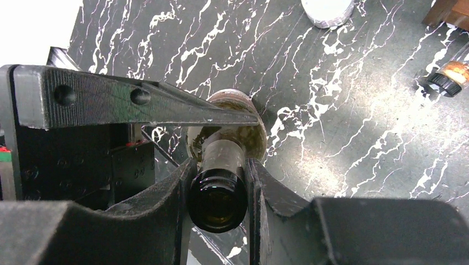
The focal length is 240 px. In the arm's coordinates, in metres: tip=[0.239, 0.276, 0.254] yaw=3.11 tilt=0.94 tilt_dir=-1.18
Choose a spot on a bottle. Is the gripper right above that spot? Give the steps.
Bottle: at (217, 193)
Where the gripper would land: (222, 163)
Offset right in the picture ≈ 0.017 m, after correcting for the viewing angle (in raw pixels, the point is left of the landing spot)
Offset up in the picture ≈ -0.009 m
Picture right, in the arm's axes = (cos(yaw), sin(yaw)) = (cos(3.11), sin(3.11)) = (-1.000, 0.032)
Picture up, in the arm's axes = (-sin(yaw), cos(yaw)) = (-0.032, -1.000)
Move = offset right × picture right + offset up × picture up = 0.017 × (-1.000, 0.032) + (-0.009) × (-0.032, -1.000) = (-0.017, 0.010) m
Target = tip + move = (0.239, 0.276) + (-0.017, 0.010) = (0.222, 0.286) m
Distance to move = √((-0.017)² + 0.010²) = 0.01972 m
Lined up (within 0.02 m)? 0.01972 < 0.02, so yes
